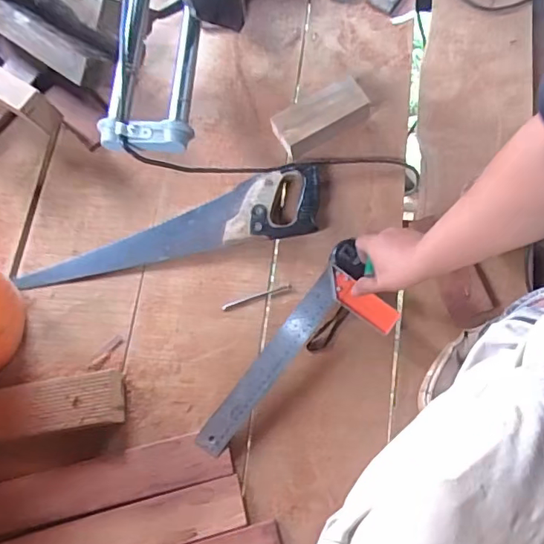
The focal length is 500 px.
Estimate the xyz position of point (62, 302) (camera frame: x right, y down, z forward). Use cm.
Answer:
(-30.3, 4.7, 79.4)

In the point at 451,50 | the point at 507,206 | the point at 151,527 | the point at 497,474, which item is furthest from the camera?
the point at 451,50

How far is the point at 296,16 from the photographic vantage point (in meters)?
0.911

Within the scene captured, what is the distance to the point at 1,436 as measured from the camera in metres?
0.698

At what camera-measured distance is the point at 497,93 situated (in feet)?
2.699

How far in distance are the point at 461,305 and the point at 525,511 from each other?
1.379ft

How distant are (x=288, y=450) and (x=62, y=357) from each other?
0.350 m

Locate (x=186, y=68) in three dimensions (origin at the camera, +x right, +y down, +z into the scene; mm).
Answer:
(-103, -258, 669)

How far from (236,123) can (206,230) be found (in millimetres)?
199

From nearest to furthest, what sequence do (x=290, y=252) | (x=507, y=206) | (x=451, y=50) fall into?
(x=507, y=206) → (x=290, y=252) → (x=451, y=50)

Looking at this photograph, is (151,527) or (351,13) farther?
(351,13)

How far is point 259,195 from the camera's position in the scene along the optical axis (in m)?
0.785

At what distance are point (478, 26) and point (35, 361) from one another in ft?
2.990

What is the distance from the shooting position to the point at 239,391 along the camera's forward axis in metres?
0.696

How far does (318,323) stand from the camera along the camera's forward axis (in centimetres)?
72.1

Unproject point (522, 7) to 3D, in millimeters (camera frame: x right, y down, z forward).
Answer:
(462, -483, 879)

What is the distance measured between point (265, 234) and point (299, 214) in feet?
0.195

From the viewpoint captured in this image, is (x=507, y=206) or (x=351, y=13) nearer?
(x=507, y=206)

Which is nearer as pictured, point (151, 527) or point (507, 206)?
point (507, 206)

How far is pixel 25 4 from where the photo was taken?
866 mm

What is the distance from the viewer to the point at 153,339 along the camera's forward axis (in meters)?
0.758

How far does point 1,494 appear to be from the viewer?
2.308 ft

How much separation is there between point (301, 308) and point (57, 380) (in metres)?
0.340
